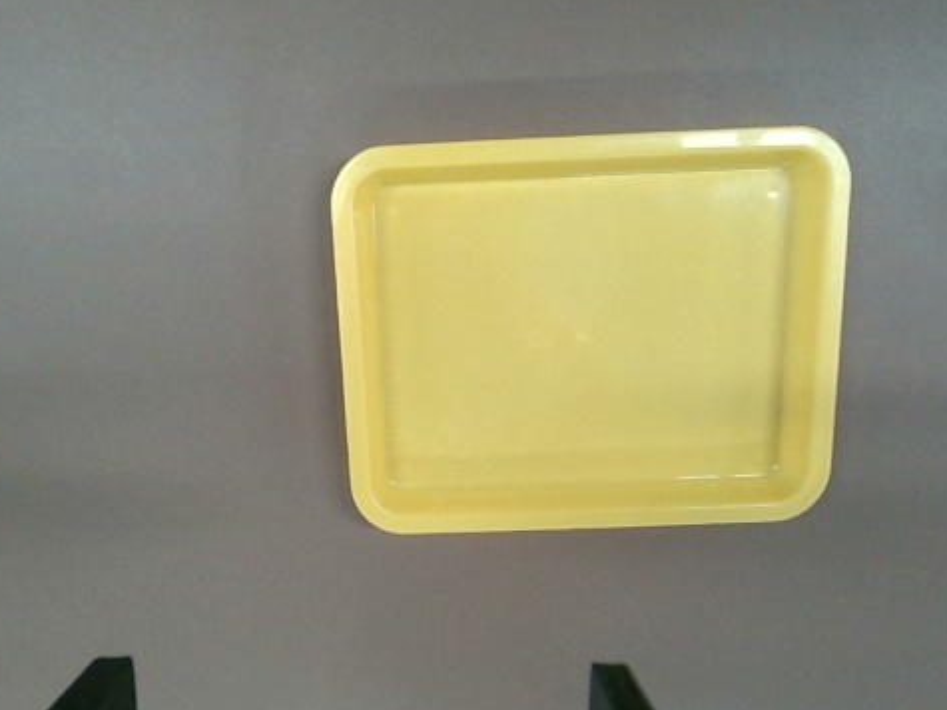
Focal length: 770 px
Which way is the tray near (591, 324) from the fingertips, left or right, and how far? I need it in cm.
right by 13.2
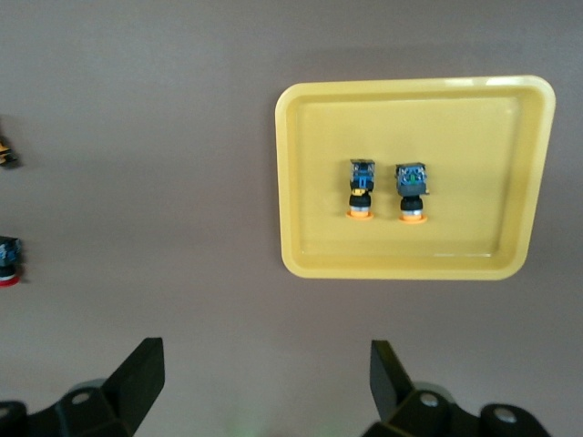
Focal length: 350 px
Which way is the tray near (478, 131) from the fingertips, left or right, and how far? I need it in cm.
right by 25.1
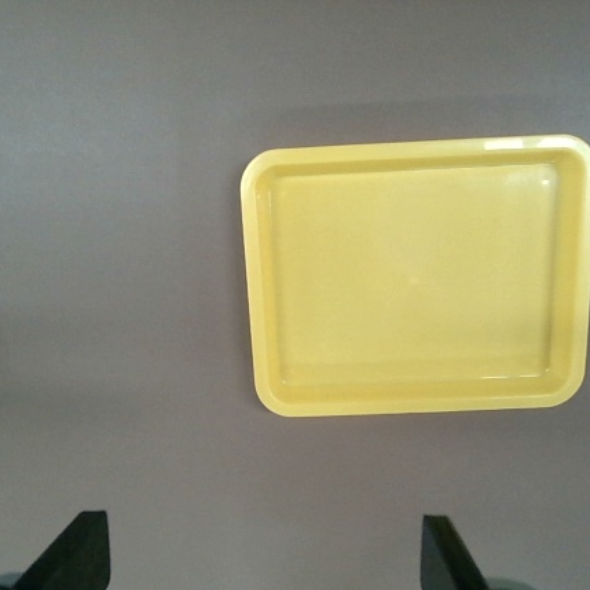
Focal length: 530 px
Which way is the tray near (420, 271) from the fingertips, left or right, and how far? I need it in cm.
right by 13.0
